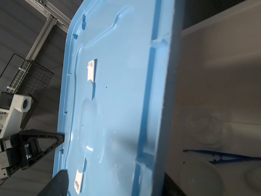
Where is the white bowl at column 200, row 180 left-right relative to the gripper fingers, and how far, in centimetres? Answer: right: 15.5
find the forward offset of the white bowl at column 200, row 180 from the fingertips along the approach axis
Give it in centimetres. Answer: 8.0
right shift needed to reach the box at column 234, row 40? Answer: Yes.
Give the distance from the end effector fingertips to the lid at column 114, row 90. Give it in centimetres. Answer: 6.7
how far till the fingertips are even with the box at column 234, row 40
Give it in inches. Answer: 3.0
